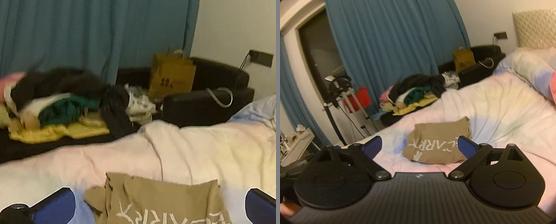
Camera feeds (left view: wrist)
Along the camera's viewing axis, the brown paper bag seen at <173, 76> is 165.1cm out.
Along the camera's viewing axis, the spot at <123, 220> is 40.8cm out.
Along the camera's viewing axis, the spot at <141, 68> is 181.9cm out.
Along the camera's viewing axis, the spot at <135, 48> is 176.3cm out.
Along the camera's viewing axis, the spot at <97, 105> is 128.9cm out.
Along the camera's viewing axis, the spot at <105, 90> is 131.1cm out.
